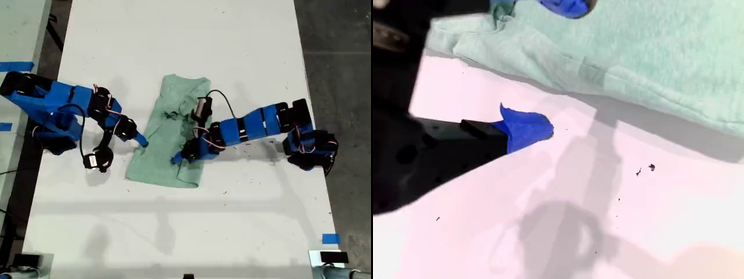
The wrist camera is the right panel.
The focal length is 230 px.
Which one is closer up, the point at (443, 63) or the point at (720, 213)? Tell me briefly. the point at (720, 213)
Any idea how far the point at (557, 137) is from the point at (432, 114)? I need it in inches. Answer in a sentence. I'd say 5 inches.
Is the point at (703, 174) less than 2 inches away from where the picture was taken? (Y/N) N
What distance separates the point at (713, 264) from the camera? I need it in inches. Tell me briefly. Close to 4 inches.
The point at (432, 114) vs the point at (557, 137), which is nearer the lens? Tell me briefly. Looks like the point at (557, 137).
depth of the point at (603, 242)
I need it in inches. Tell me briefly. Estimated at 5 inches.
